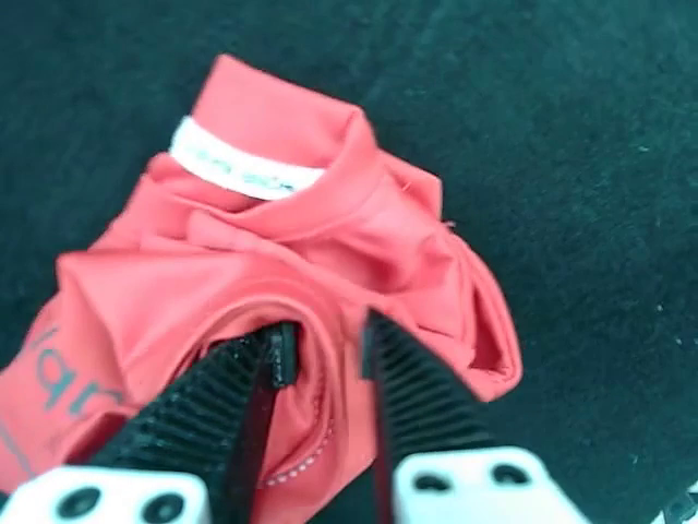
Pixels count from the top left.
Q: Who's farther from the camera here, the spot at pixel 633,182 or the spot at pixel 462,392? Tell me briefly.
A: That's the spot at pixel 633,182.
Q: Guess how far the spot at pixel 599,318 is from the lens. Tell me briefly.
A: About 152 mm from the camera.
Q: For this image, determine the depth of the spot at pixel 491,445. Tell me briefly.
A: I'd say 83 mm.
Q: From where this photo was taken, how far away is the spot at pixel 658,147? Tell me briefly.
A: The depth is 139 mm.
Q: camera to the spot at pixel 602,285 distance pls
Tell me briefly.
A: About 149 mm.
